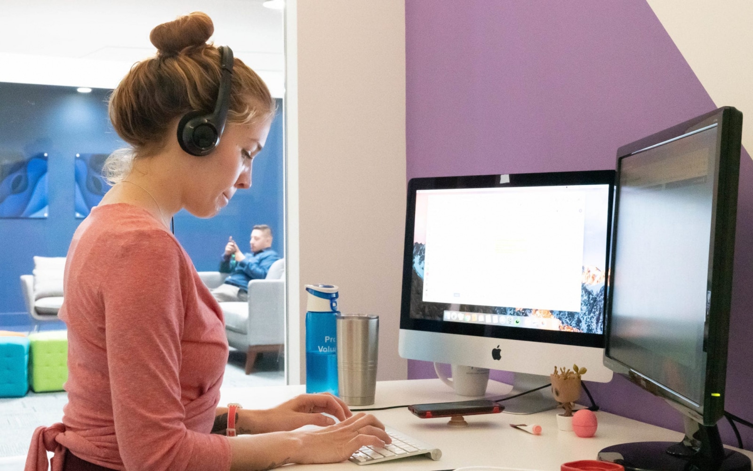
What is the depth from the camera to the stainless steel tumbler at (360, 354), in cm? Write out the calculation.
Edge pixels: (357, 314), (357, 406)
Physical size across the line of sight: about 19.6 cm
Size in pixels = 406 - 314 = 92 px
Focal length: about 710 px
Distance = focal length * physical size / size in pixels = 710 * 19.6 / 92 = 151.3 cm
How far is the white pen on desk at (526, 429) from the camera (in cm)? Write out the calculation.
Edge pixels: (510, 425), (542, 430)
Physical size across the line of sight: about 5.8 cm
Size in pixels = sqrt((542 - 510)^2 + (430 - 425)^2) = 32 px
Distance = focal length * physical size / size in pixels = 710 * 5.8 / 32 = 128.7 cm
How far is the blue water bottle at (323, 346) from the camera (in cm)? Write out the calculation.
Edge pixels: (322, 284), (321, 392)
Physical size across the line of sight: about 23.8 cm
Size in pixels = sqrt((322 - 321)^2 + (392 - 284)^2) = 108 px
Distance = focal length * physical size / size in pixels = 710 * 23.8 / 108 = 156.5 cm
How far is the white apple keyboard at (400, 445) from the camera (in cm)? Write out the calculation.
Edge pixels: (349, 457), (441, 451)
Physical size across the line of sight: about 14.4 cm
Size in pixels = sqrt((441 - 349)^2 + (457 - 451)^2) = 92 px
Distance = focal length * physical size / size in pixels = 710 * 14.4 / 92 = 111.1 cm
